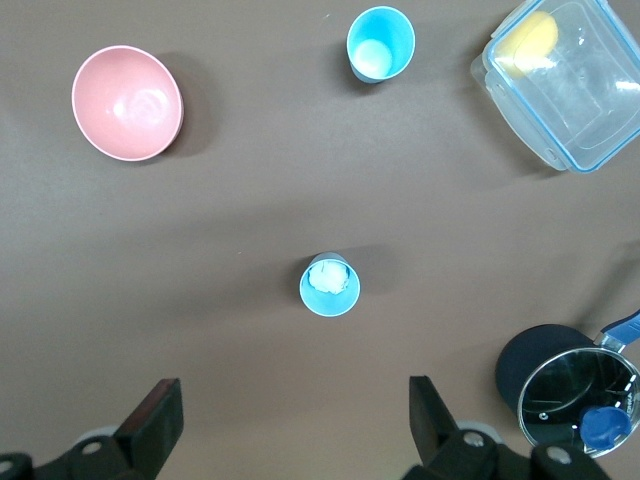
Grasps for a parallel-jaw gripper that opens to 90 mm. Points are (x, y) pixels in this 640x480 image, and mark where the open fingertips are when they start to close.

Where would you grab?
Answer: [[298, 279], [360, 276]]

